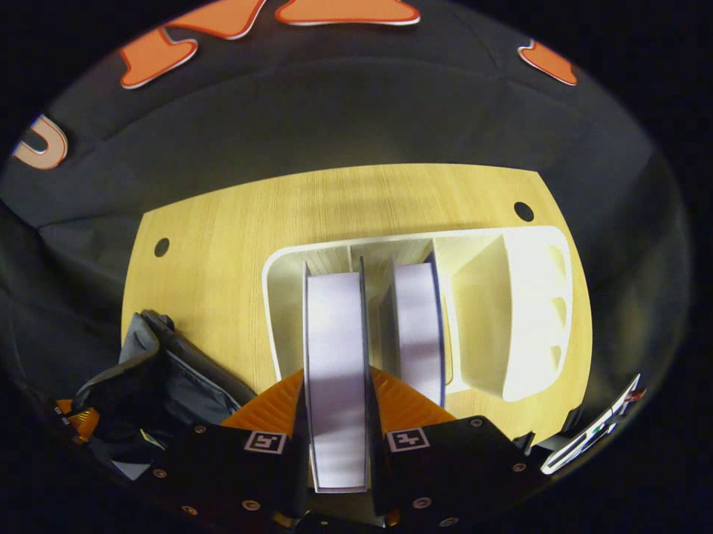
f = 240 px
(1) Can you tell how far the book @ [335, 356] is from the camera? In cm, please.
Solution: 11.9 cm
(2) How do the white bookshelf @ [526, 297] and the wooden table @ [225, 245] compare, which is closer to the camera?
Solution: the white bookshelf
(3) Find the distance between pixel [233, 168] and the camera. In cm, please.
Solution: 42.5 cm
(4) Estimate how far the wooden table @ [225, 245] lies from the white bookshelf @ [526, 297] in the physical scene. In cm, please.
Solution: 52.7 cm
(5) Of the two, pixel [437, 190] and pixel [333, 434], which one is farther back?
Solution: pixel [437, 190]
